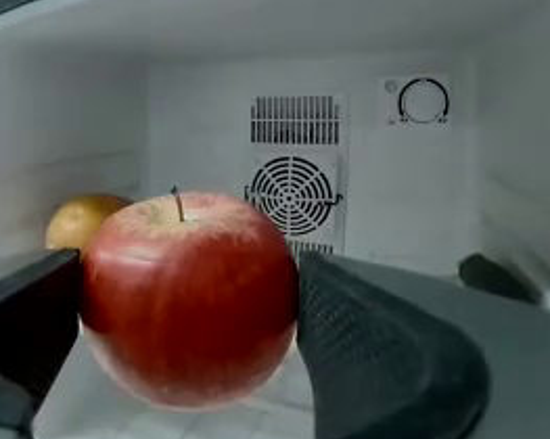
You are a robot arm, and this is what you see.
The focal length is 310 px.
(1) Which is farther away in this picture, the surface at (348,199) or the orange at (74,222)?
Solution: The surface at (348,199).
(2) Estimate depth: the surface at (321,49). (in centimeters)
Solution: Approximately 25.3 centimetres.
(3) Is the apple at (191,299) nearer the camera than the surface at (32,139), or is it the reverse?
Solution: The apple at (191,299).
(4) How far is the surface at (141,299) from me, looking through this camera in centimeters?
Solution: Approximately 8.4 centimetres.
